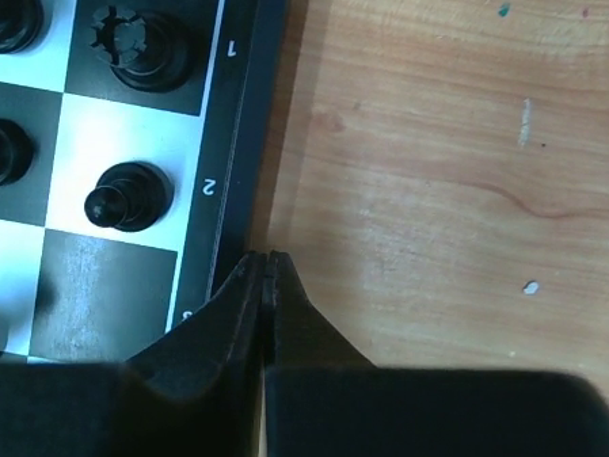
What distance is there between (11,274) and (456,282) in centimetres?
11.5

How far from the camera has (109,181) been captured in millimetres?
140

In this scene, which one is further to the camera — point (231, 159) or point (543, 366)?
point (543, 366)

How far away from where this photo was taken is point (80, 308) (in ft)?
0.491

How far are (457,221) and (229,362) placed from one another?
3.52 inches

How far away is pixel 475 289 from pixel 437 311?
0.037 feet

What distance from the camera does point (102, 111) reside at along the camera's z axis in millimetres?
142

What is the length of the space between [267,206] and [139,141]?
36 millimetres

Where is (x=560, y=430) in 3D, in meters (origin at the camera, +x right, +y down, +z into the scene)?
(0.014, 0.011, 0.032)

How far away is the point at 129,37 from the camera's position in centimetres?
13.1

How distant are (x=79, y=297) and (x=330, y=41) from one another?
9.1cm

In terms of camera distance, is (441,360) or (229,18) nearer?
(229,18)

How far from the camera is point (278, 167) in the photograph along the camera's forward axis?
0.149 meters

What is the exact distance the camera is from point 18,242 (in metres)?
0.147

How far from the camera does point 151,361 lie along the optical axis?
8.2 cm

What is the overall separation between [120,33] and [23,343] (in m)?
0.083

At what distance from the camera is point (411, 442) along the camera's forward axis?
1.26 inches

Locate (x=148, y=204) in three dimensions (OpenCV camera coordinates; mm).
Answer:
(-38, -6, 141)

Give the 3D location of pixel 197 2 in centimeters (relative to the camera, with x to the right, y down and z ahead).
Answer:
(-2.6, -5.5, 13.7)

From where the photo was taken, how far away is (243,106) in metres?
0.141
